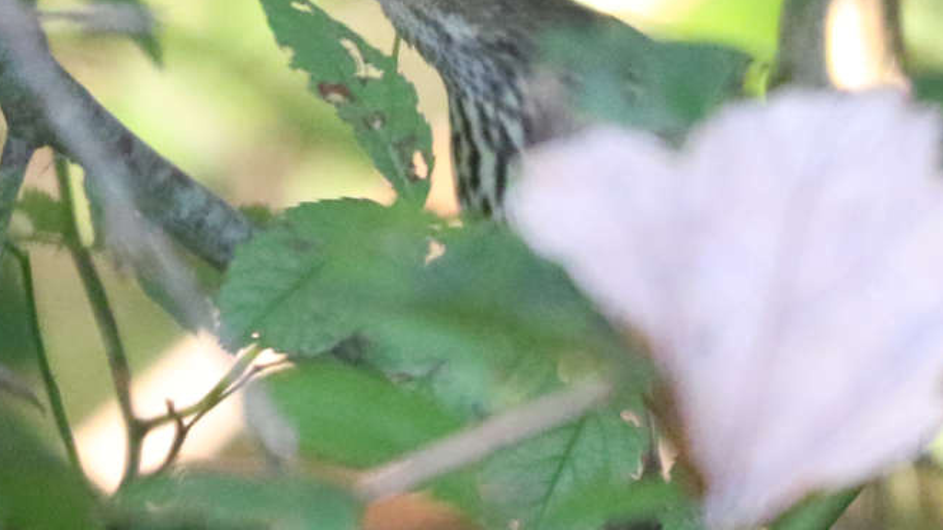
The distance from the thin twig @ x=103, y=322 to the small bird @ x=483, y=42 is 10.9 centimeters.
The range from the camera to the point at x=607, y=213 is 16.6 centimeters.
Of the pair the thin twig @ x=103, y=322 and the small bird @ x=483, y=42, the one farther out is the small bird.
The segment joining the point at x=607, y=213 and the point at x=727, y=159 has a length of 0.8 centimeters.
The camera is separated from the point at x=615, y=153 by 16.6 centimeters.
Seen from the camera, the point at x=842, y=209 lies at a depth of 16.6 centimeters.
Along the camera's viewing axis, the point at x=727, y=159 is 16.6 centimeters out.
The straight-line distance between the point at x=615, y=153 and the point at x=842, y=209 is 1.5 centimeters.
